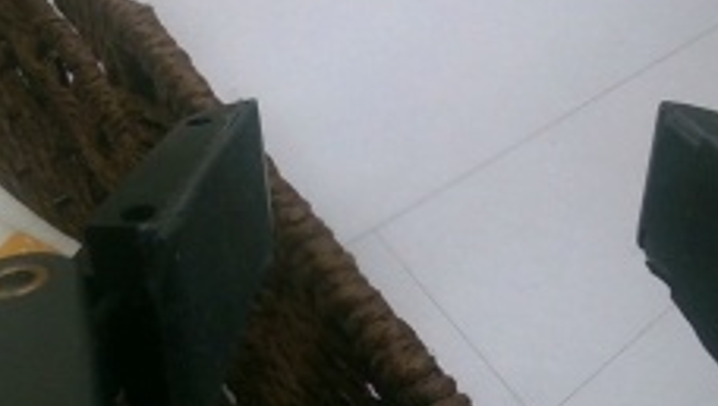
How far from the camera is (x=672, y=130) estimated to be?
98 millimetres

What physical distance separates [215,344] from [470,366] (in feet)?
0.522

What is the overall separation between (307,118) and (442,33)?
0.283 ft

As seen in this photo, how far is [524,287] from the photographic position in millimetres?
252

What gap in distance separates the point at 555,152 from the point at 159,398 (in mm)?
241

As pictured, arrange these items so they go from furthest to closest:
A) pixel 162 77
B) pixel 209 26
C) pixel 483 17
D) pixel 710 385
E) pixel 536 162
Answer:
pixel 483 17
pixel 209 26
pixel 536 162
pixel 710 385
pixel 162 77

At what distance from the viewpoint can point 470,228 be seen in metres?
0.265

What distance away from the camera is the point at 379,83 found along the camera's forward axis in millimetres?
304

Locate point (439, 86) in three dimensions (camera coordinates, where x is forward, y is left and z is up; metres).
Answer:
(0.307, -0.037, 0.052)

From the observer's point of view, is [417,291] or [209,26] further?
[209,26]

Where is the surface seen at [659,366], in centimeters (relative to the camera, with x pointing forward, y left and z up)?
(23.9, -10.9, -5.9)

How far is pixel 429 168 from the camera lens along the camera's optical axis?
280 millimetres

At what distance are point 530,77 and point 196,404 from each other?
266 millimetres

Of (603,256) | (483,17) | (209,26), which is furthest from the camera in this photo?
(483,17)

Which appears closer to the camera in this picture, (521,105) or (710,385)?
(710,385)

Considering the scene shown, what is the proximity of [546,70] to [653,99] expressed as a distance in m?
0.053

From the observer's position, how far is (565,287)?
253 mm

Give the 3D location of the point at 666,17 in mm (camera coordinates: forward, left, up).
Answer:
(352, -163, 99)

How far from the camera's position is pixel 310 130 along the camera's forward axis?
0.937 feet

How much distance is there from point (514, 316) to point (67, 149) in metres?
0.175

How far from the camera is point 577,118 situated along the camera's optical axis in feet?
1.000

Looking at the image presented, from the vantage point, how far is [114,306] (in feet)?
0.261
